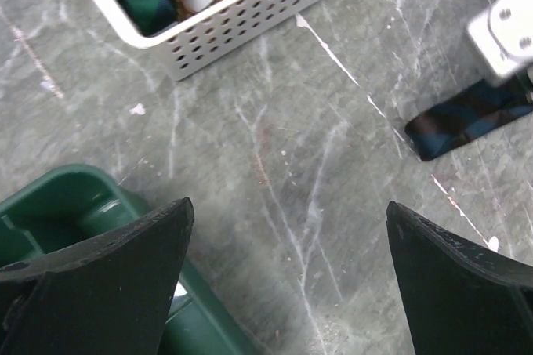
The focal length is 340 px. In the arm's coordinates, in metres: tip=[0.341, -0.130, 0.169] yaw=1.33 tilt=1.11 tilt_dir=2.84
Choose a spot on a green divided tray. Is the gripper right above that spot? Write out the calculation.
Green divided tray: pixel (74, 205)
Going straight down, the gripper lands at: (276, 226)
Offset right in the image ≈ -0.153 m
Offset up in the image ≈ 0.011 m
Image right, in the arm's axes = (cos(yaw), sin(yaw)) = (cos(1.33), sin(1.33)) = (0.238, 0.971)
Image up, in the arm's axes = (-sin(yaw), cos(yaw)) = (-0.971, 0.238)
Move = offset right * image right + offset up * image up = -0.153 * (0.238, 0.971) + 0.011 * (-0.971, 0.238) = (-0.047, -0.146) m
Goal = tip + move = (0.341, -0.130) + (-0.047, -0.146) = (0.294, -0.276) m
Distance to move = sqrt((-0.047)^2 + (-0.146)^2) = 0.153 m
Lined up (within 0.02 m)? 0.153 >= 0.02, so no
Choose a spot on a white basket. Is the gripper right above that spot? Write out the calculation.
White basket: pixel (191, 45)
Going straight down, the gripper lands at: (276, 226)
Offset right in the image ≈ -0.073 m
Offset up in the image ≈ 0.139 m
Image right, in the arm's axes = (cos(yaw), sin(yaw)) = (cos(1.33), sin(1.33)) = (0.238, 0.971)
Image up, in the arm's axes = (-sin(yaw), cos(yaw)) = (-0.971, 0.238)
Move = offset right * image right + offset up * image up = -0.073 * (0.238, 0.971) + 0.139 * (-0.971, 0.238) = (-0.152, -0.038) m
Goal = tip + move = (0.341, -0.130) + (-0.152, -0.038) = (0.189, -0.168) m
Distance to move = sqrt((-0.152)^2 + (-0.038)^2) = 0.157 m
Lined up (within 0.02 m)? 0.157 >= 0.02, so no
